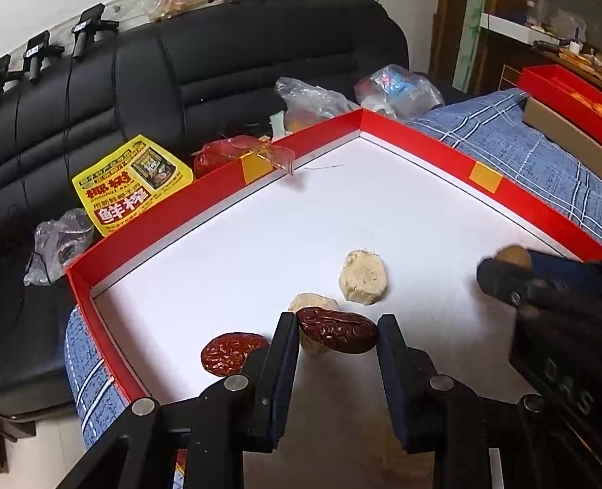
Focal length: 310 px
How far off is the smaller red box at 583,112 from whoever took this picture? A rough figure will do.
approx. 27 cm
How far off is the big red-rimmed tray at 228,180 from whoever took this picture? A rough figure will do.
approx. 19 cm
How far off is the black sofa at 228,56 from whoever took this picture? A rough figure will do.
approx. 82 cm
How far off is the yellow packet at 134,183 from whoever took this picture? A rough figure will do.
approx. 62 cm
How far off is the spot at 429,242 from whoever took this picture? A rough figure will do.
approx. 19 cm
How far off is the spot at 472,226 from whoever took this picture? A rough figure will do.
approx. 20 cm
